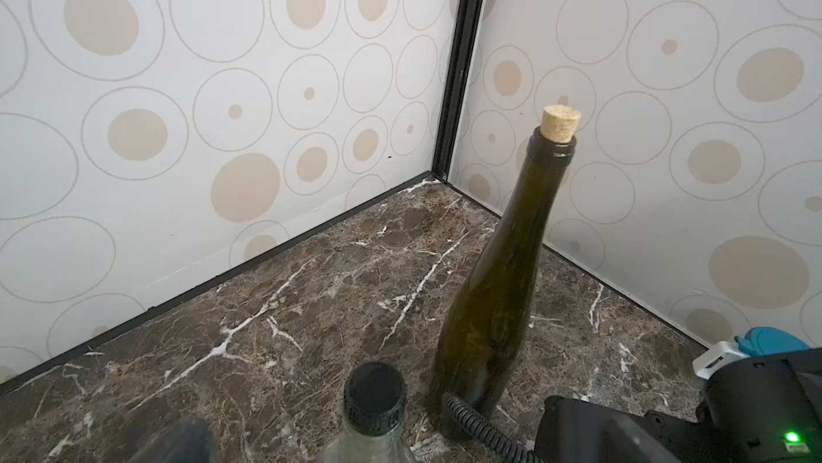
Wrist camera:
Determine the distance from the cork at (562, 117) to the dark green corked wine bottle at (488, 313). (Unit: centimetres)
15.6
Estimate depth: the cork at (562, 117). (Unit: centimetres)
23.7
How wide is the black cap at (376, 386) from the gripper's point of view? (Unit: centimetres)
2.7
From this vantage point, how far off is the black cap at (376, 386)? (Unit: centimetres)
17.5
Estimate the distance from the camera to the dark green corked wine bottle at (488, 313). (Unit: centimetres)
31.9
